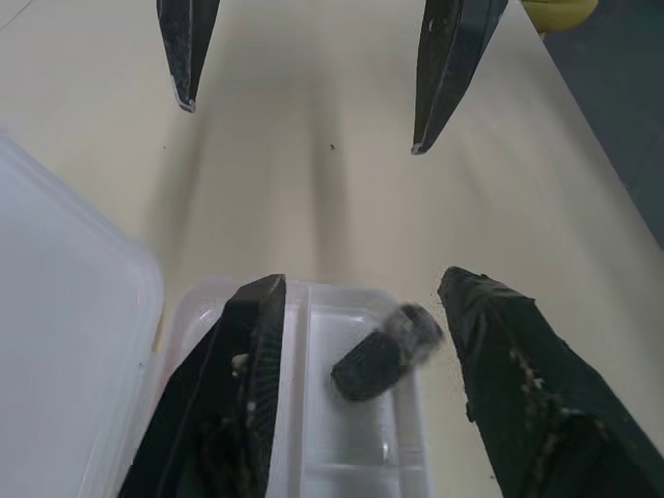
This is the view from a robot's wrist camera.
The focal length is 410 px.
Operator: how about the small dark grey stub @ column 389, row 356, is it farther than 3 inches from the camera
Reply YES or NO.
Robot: YES
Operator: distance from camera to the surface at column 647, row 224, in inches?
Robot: Close to 8.6 inches.
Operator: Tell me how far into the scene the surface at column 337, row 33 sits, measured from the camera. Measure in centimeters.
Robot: Depth: 29.9 centimeters.
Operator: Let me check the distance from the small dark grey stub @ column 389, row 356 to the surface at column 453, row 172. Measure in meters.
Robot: The distance is about 0.126 meters.
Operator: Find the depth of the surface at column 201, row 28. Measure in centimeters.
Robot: The camera is 10.3 centimeters from the surface at column 201, row 28.
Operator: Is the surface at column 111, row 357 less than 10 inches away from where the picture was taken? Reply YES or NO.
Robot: YES
